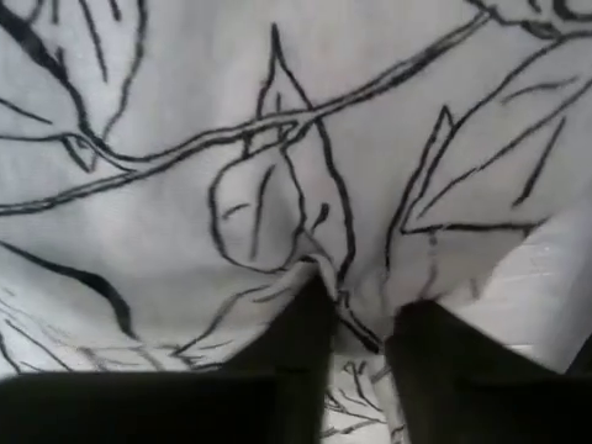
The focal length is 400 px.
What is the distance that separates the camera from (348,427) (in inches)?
4.88

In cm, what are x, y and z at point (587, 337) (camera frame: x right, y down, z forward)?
(8.4, 3.3, 10.9)

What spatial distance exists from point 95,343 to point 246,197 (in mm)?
61

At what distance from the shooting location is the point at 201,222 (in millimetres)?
89

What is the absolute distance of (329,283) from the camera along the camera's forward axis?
0.095m

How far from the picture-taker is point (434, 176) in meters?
0.085

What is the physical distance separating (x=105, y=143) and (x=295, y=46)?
0.042 metres

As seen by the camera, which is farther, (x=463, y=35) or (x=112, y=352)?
(x=112, y=352)

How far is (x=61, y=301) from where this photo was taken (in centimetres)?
10.1

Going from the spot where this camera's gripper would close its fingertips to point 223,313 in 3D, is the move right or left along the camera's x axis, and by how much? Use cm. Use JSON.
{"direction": "left", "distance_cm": 3.5}

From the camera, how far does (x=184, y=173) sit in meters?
0.084

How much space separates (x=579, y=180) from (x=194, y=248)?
90mm

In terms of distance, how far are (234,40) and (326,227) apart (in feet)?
0.140

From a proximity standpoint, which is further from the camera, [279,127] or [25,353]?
[25,353]

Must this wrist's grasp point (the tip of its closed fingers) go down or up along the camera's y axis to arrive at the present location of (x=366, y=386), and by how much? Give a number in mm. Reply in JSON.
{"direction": "down", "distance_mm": 29}

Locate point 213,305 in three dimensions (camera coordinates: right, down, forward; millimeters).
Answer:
(-20, 21, 101)

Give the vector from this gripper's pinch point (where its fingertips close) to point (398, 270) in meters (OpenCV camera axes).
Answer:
(0.008, -0.007, -0.012)

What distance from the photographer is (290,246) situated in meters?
0.093

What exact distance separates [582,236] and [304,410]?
0.087m

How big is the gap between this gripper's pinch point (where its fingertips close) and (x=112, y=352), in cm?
6.8

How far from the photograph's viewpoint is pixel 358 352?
0.107 metres

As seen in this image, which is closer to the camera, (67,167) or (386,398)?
(67,167)

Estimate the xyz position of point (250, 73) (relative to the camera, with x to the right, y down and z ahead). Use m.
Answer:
(-0.008, -0.027, 0.074)

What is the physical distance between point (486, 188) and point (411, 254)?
23 millimetres

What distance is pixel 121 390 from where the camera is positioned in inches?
1.37
